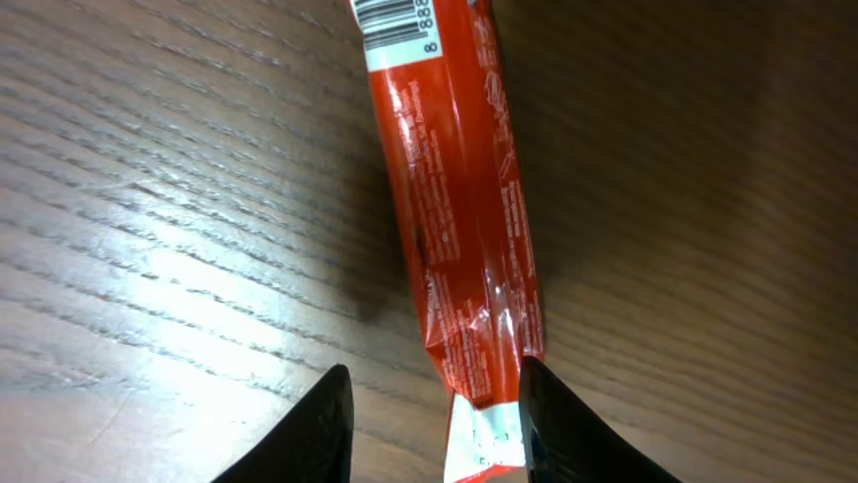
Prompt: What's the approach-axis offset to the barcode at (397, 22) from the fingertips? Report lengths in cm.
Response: 2.1 centimeters.

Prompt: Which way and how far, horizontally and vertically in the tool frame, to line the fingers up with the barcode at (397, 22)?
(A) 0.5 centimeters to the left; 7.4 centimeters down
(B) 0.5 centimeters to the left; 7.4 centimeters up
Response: (B) 0.5 centimeters to the left; 7.4 centimeters up

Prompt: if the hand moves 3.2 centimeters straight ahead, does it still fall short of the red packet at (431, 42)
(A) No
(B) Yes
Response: (A) No

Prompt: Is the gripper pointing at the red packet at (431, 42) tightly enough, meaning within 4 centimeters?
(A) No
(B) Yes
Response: (A) No

